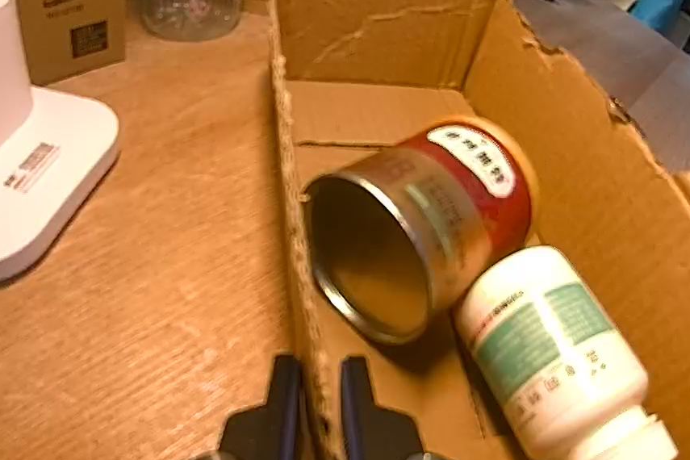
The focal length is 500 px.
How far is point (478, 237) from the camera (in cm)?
13.3
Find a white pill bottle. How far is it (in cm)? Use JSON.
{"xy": [558, 366], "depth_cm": 11.3}
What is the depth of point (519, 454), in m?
0.137
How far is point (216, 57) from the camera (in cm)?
26.5
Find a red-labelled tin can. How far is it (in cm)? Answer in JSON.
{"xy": [420, 217], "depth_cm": 12.3}
